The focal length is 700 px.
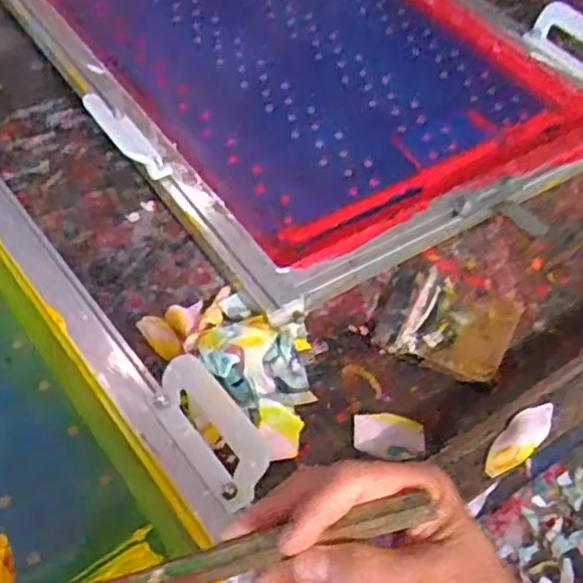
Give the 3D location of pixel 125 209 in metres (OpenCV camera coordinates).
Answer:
(-0.181, -0.084, 0.783)

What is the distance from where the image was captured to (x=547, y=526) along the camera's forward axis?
1567mm

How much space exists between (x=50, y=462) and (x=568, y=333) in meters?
0.488

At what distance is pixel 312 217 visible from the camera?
778 mm

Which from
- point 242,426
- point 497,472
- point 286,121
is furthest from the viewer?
point 286,121

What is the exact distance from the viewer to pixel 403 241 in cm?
71.6

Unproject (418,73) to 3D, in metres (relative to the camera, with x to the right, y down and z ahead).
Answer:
(0.164, -0.274, 0.962)

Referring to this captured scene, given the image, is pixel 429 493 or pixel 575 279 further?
pixel 575 279

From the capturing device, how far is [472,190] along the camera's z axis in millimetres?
788

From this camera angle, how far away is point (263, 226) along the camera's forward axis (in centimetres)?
76.1

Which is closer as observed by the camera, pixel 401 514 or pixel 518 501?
pixel 401 514

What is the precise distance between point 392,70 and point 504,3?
235 millimetres

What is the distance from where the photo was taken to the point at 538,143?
833 mm

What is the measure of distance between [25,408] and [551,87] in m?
0.734

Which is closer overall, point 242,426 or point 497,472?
point 242,426

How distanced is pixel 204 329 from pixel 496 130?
0.468 meters

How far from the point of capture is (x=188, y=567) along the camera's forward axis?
318 millimetres

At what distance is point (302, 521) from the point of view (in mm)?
311

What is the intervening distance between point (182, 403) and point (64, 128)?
483 millimetres

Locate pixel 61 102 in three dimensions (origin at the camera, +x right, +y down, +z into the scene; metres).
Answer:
(-0.285, -0.228, 0.913)

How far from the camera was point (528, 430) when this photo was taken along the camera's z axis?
59.4 centimetres

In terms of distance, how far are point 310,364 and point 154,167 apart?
27.8cm

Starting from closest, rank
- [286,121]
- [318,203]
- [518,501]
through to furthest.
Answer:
1. [318,203]
2. [286,121]
3. [518,501]
